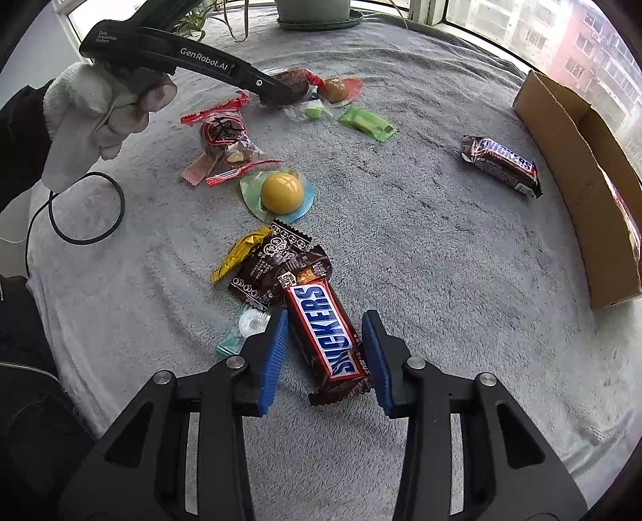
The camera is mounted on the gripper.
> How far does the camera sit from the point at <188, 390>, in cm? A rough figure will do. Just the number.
6
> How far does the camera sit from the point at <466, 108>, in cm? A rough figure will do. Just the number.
19
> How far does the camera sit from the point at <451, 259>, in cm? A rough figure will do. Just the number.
14
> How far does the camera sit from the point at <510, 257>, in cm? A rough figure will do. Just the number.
13
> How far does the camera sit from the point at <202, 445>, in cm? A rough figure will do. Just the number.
4
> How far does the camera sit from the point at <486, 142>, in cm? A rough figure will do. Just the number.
15
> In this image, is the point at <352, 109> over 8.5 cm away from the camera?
Yes.
